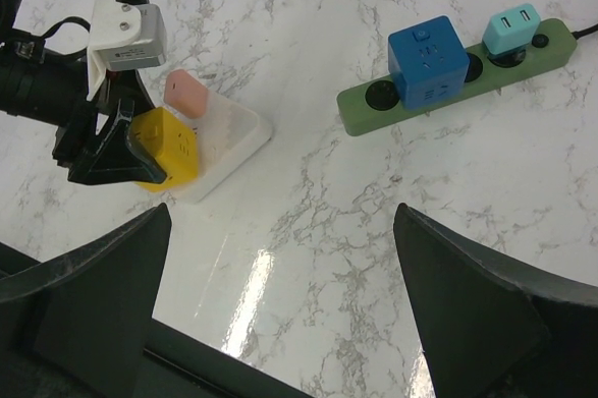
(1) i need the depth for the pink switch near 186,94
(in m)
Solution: 0.443 m
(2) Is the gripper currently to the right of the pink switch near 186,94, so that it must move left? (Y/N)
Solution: Y
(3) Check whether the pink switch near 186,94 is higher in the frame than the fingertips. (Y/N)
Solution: Y
